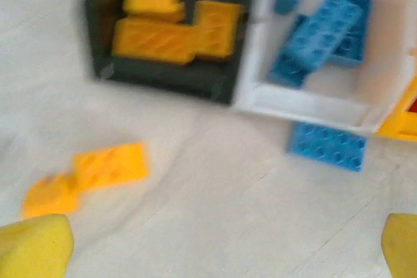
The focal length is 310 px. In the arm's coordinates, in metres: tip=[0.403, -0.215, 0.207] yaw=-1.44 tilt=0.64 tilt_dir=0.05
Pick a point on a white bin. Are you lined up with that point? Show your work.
White bin: pixel (308, 110)
Spot straight below the gripper: (213, 191)
Gap right in the picture ≈ 0.078 m
Gap up in the picture ≈ 0.066 m
Picture right, in the arm's axes = (cos(yaw), sin(yaw)) = (cos(-1.44), sin(-1.44)) = (0.130, -0.991)
Picture up, in the arm's axes = (-sin(yaw), cos(yaw)) = (0.991, 0.130)
Move = gap right × picture right + gap up × picture up = 0.078 × (0.130, -0.991) + 0.066 × (0.991, 0.130) = (0.076, -0.069) m
Target = tip + move = (0.403, -0.215) + (0.076, -0.069) = (0.479, -0.284) m
Length of the move = √(0.076² + (-0.069)²) = 0.103 m
Lined up (within 0.02 m)? 0.103 ≥ 0.02, so no
